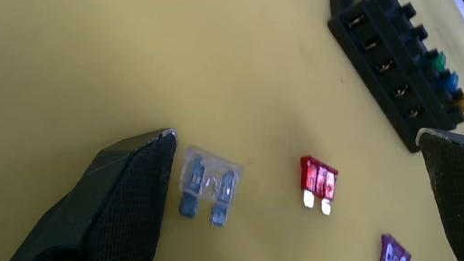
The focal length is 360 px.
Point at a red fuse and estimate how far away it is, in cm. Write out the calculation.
Position in the image: (319, 177)
Opposite edges: (311, 207), (320, 162)
Span in pixels = √((320 − 311)² + (207 − 162)²) = 46 px
Real span ≈ 1.7 cm
Depth = focal length × real span ÷ span in pixels = 360 × 1.7 ÷ 46 = 13.3 cm
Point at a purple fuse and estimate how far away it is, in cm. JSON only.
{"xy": [395, 258], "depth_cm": 15.4}
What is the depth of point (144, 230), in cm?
7.4
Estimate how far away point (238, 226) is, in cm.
10.5
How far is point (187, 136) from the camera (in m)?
0.10
